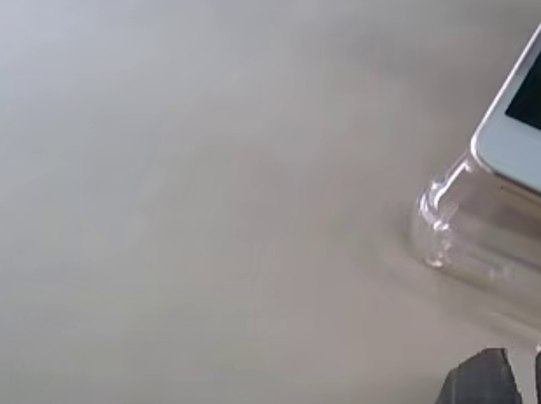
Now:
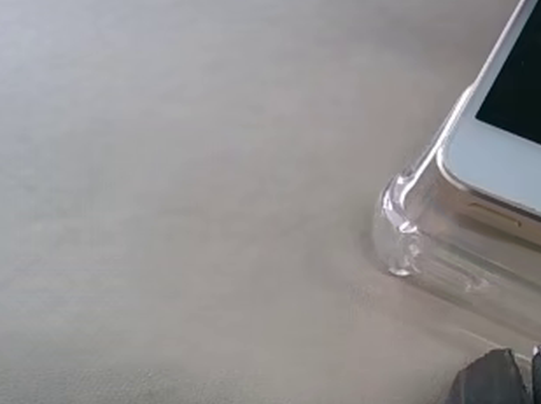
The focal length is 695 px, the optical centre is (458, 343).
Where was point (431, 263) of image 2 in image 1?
[462, 255]
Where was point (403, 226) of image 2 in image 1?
[436, 224]
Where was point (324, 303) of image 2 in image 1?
[369, 285]
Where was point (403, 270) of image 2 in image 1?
[437, 261]
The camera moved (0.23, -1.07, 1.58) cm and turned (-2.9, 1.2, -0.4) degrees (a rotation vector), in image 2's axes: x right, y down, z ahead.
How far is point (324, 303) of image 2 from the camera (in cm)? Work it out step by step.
Same point in image 1: (369, 285)
Lens distortion: small
Corrected for the turn = (369, 285) rotated by (2.9, -1.2, 0.4) degrees = (354, 248)
Parallax in y = 248 - 303 = -55 px
Pixels from centre = 248 - 343 = -95 px
Depth = (focal length * move down - pixels from centre * move ahead) / parallax = (695 * (-1.07) - (-95) * 1.58) / (-55) = (-743.65 - (-150.1)) / (-55) = -593.55 / (-55) = 10.8 cm
